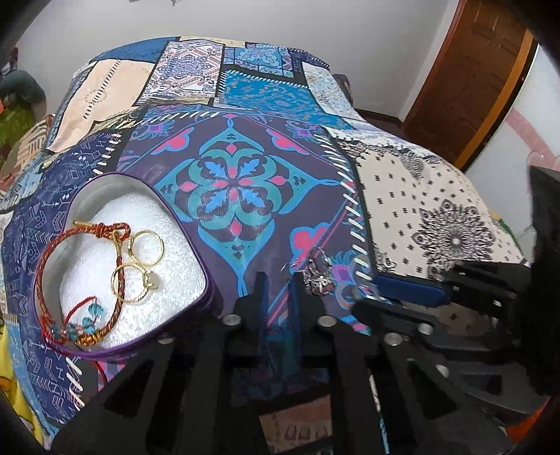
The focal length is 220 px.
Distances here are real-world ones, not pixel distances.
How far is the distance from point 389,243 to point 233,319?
14.7cm

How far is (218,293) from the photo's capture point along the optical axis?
108 mm

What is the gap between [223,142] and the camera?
156mm

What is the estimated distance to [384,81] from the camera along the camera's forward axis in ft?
4.516

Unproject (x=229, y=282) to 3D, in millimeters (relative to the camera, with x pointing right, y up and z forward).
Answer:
(-29, -32, 115)

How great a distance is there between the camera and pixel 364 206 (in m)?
0.171

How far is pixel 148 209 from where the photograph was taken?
0.097 meters

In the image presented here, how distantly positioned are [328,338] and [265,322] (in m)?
0.028

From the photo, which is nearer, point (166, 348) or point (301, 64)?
point (166, 348)

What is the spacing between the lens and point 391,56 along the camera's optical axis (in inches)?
45.30

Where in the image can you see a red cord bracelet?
[46,277]

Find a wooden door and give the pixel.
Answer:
(473, 70)

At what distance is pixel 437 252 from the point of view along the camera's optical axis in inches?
6.66

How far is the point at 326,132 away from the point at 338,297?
0.170 meters

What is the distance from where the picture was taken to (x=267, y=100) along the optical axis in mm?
379

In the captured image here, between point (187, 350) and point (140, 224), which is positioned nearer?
point (187, 350)

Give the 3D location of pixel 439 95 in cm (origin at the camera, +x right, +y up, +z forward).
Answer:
(137.7, 113.2, 122.9)

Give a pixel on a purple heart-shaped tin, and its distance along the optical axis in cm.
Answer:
[205, 280], 8.6 cm

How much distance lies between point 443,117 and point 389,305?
2013 millimetres
